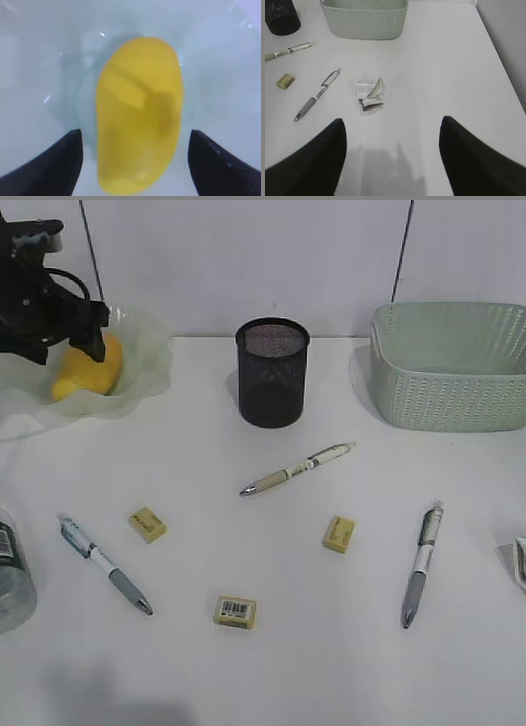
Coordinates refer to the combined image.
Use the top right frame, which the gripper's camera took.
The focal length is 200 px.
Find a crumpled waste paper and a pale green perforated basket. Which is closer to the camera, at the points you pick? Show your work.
Crumpled waste paper: pixel (369, 97), depth: about 39.1 cm
Pale green perforated basket: pixel (365, 20), depth: about 46.8 cm
Depths: 39.1 < 46.8
Closer: crumpled waste paper
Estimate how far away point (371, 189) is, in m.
0.31
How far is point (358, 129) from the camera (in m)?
0.37
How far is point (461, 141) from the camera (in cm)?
9.0
